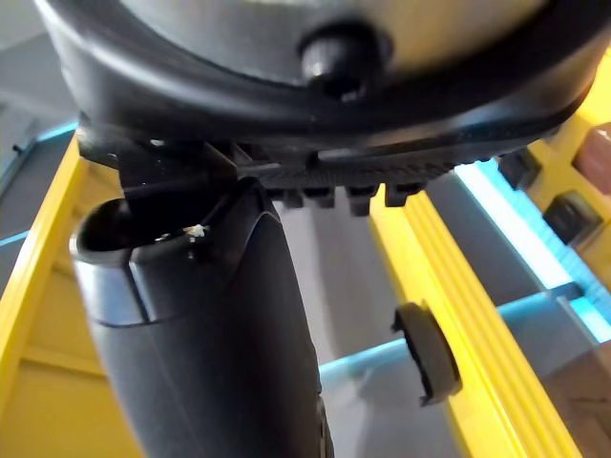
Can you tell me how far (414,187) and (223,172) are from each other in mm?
64

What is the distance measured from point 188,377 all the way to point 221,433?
0.016 metres

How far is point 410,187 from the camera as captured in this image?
0.323 feet

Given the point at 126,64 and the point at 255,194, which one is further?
the point at 255,194

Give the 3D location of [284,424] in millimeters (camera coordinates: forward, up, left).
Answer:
(69, -46, 6)

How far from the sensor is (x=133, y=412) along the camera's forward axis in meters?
0.061

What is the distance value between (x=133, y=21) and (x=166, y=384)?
63mm

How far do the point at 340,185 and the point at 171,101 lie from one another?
0.180 ft

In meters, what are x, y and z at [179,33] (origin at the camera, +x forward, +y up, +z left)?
(0.044, 0.030, 0.020)

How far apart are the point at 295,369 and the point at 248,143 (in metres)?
0.057

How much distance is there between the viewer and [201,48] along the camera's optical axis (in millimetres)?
45

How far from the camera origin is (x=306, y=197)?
0.114 meters

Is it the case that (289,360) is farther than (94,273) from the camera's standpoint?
Yes

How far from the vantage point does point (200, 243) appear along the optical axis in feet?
0.172

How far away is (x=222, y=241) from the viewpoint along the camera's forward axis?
56 millimetres

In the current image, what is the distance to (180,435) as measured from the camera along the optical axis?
60mm

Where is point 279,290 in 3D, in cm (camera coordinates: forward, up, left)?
(7.4, -1.5, 0.8)

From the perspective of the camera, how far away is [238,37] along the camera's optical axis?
0.043 metres

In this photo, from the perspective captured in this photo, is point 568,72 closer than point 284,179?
Yes

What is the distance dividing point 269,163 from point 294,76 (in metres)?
0.033

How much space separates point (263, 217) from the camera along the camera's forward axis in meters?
0.074
